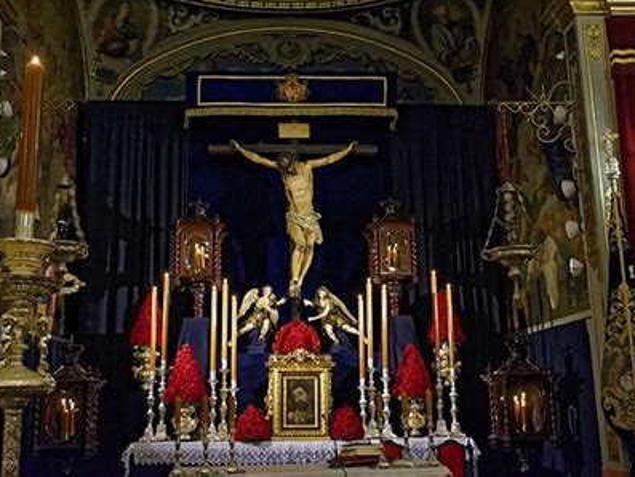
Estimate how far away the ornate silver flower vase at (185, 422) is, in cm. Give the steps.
Edges: (186, 403), (186, 440)
True size ~ 33.4 cm
Size in pixels = 440 - 403 = 37 px
Focal length ~ 800 px
Depth = focal length * true size / size in pixels = 800 * 33.4 / 37 = 722.2 cm
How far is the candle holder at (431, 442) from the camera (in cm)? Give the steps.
Edges: (431, 413), (432, 464)
True size ~ 33.9 cm
Size in pixels = sqrt((432 - 431)**2 + (464 - 413)**2) = 51 px
Depth = focal length * true size / size in pixels = 800 * 33.9 / 51 = 531.8 cm
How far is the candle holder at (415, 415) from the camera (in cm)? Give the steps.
Edges: (413, 398), (417, 436)
True size ~ 34.6 cm
Size in pixels = sqrt((417 - 413)**2 + (436 - 398)**2) = 38 px
Depth = focal length * true size / size in pixels = 800 * 34.6 / 38 = 728.4 cm
